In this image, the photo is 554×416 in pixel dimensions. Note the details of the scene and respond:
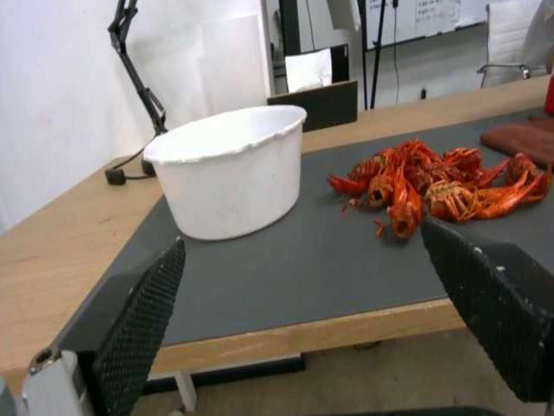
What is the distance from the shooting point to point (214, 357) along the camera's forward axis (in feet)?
0.83

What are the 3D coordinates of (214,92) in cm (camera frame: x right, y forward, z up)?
(-17.2, 79.5, 24.1)

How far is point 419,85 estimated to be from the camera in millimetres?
2432

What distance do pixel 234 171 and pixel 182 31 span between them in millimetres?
556

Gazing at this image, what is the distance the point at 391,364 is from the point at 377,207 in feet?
2.82

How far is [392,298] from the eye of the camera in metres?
0.24

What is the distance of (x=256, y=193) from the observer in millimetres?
349

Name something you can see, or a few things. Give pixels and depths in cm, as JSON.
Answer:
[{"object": "round white container", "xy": [231, 170], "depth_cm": 32.5}]

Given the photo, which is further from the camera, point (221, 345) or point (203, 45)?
point (203, 45)

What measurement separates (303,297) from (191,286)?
0.12 meters

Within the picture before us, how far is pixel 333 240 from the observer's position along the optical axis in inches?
12.42

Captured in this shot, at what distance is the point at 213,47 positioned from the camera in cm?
75.9

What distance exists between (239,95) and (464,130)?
0.54 metres

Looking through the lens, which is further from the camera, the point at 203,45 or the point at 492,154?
the point at 203,45

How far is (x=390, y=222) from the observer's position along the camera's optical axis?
0.32 metres

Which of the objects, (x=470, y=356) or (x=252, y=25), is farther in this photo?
(x=470, y=356)

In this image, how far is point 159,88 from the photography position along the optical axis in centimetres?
79.7

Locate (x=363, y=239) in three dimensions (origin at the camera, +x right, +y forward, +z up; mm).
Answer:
(93, 308, -25)
